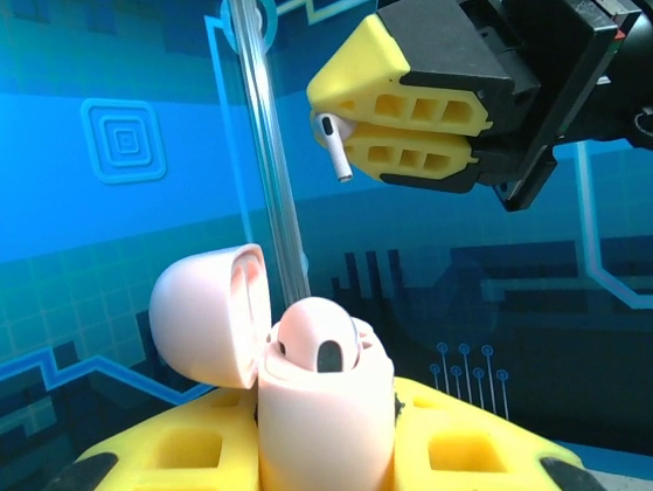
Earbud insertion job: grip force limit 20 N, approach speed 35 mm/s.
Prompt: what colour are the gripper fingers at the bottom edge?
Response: Yellow

Prompt: What depth does the camera see the surface at (430, 398) at (cm)?
Response: 8.0 centimeters.

Prompt: Please report the distance between the lens and the surface at (50, 32). [cm]
Response: 55.8 centimeters.

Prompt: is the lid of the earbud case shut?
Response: No, the lid is flipped open.

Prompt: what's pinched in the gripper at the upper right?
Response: It's a white wireless earbud with a short stem.

Prompt: For my depth test, please say which of the pink charging case at (320, 429) and the pale earbud at (334, 149) is the farther object.
Response: The pale earbud.

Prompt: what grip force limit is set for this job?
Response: The grip force limit is 20 N.

Prompt: From where the camera stands, is the surface at (214, 0) or the surface at (520, 475) closer?
Response: The surface at (520, 475).

